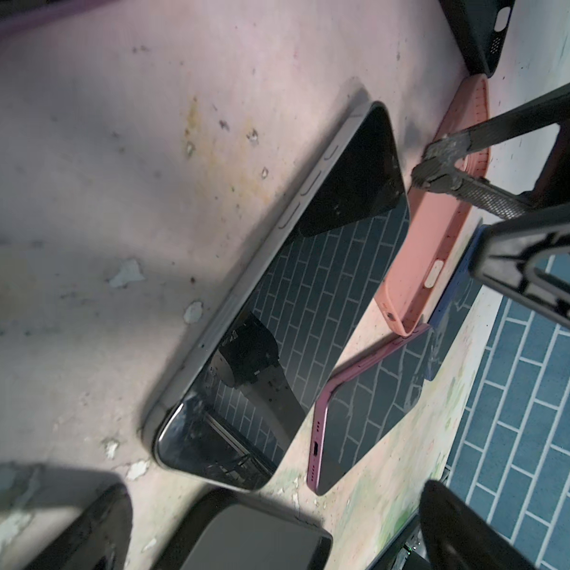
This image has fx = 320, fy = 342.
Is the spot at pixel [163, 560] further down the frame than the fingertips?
yes
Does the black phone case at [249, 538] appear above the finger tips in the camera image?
no
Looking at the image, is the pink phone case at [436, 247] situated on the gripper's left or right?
right
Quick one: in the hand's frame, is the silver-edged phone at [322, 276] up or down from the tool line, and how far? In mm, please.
42 mm up
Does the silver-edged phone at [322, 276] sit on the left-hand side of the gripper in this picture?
no
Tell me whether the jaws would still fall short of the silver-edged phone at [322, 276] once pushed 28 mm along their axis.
yes
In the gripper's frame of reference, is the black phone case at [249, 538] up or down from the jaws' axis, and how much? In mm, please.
66 mm down
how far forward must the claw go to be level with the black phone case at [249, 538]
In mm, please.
27 mm
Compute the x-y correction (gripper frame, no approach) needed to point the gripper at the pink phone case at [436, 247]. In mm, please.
126 mm right, 20 mm up
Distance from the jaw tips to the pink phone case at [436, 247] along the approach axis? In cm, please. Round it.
17 cm
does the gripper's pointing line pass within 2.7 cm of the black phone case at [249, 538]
no
